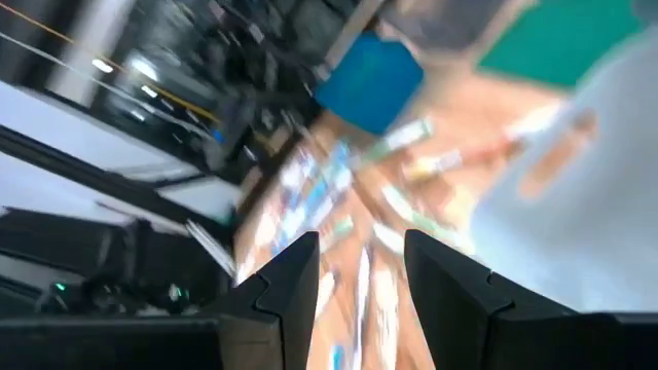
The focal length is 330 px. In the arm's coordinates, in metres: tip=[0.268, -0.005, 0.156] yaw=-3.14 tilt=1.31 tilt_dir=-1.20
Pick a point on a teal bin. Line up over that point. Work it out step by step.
Teal bin: at (366, 91)
Where the gripper would land: (600, 347)
Error right in the picture ≈ -0.094 m
Error up in the picture ≈ 0.331 m
Picture right, in the arm's axes = (cos(yaw), sin(yaw)) = (cos(-3.14), sin(-3.14)) = (-1.000, -0.002)
Picture up, in the arm's axes = (-sin(yaw), cos(yaw)) = (0.002, -1.000)
Move = error right × picture right + error up × picture up = -0.094 × (-1.000, -0.002) + 0.331 × (0.002, -1.000) = (0.095, -0.331) m
New position = tip + move = (0.268, -0.005) + (0.095, -0.331) = (0.363, -0.336) m
Length of the move = √(0.095² + (-0.331)²) = 0.344 m
Lined up to begin with (within 0.02 m)? 0.344 ≥ 0.02, so no
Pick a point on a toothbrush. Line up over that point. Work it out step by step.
Toothbrush: at (387, 299)
Where the gripper would land: (600, 347)
Error right in the picture ≈ -0.149 m
Error up in the picture ≈ 0.080 m
Picture right, in the arm's axes = (cos(yaw), sin(yaw)) = (cos(-3.14), sin(-3.14)) = (-1.000, -0.002)
Picture up, in the arm's axes = (-sin(yaw), cos(yaw)) = (0.002, -1.000)
Move = error right × picture right + error up × picture up = -0.149 × (-1.000, -0.002) + 0.080 × (0.002, -1.000) = (0.149, -0.080) m
New position = tip + move = (0.268, -0.005) + (0.149, -0.080) = (0.417, -0.085) m
Length of the move = √(0.149² + (-0.080)²) = 0.169 m
Lined up to begin with (within 0.02 m)? 0.169 ≥ 0.02, so no
